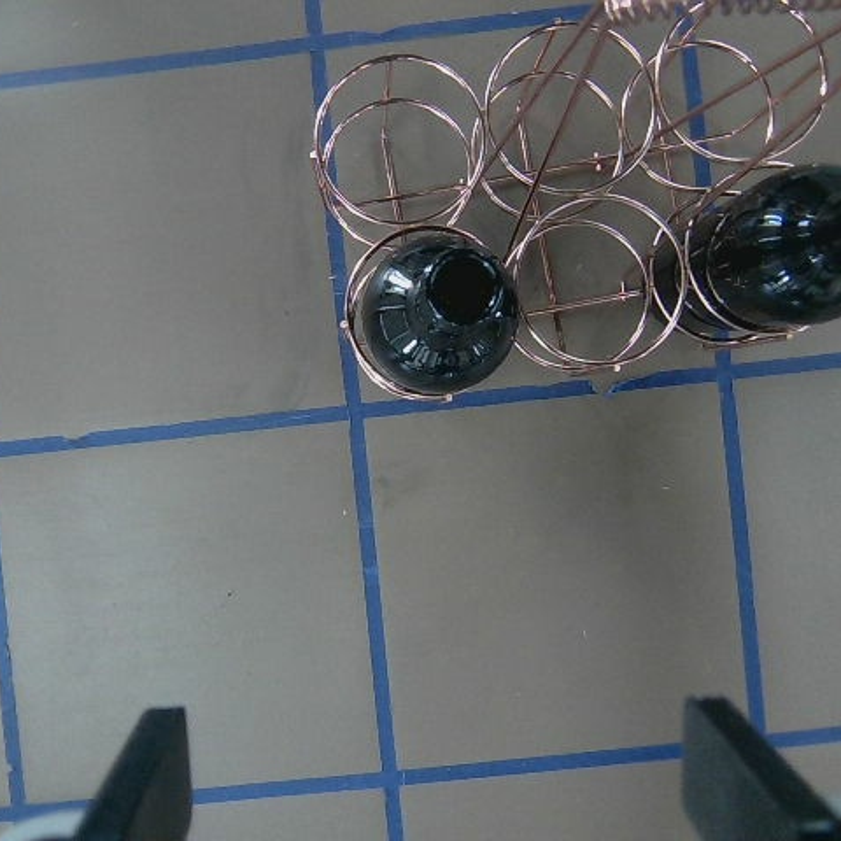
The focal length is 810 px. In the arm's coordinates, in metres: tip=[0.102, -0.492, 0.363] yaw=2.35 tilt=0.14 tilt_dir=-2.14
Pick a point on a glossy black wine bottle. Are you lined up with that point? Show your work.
Glossy black wine bottle: at (438, 310)
Going straight down, the gripper lands at: (409, 535)
Gap right in the image ≈ 0.008 m
Gap up in the image ≈ 0.100 m
Image right, in the arm's axes = (cos(yaw), sin(yaw)) = (cos(2.35), sin(2.35)) = (-0.703, 0.711)
Image up, in the arm's axes = (-sin(yaw), cos(yaw)) = (-0.711, -0.703)
Move = gap right × image right + gap up × image up = 0.008 × (-0.703, 0.711) + 0.100 × (-0.711, -0.703) = (-0.077, -0.065) m
New position = tip + move = (0.102, -0.492) + (-0.077, -0.065) = (0.025, -0.557) m
Length of the move = √((-0.077)² + (-0.065)²) = 0.101 m
Lined up (within 0.02 m)? 0.101 ≥ 0.02, so no
